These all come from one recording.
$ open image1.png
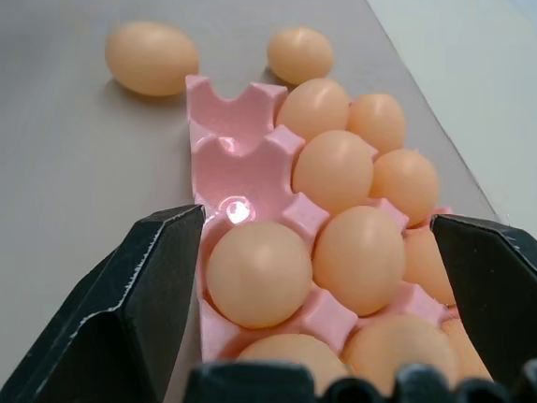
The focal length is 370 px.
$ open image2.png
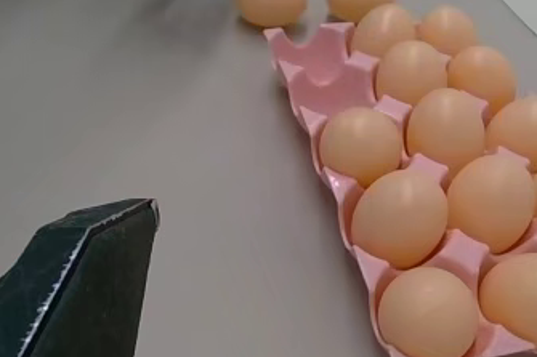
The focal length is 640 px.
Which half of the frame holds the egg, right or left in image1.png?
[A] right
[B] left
B
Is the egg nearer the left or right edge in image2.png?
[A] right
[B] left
A
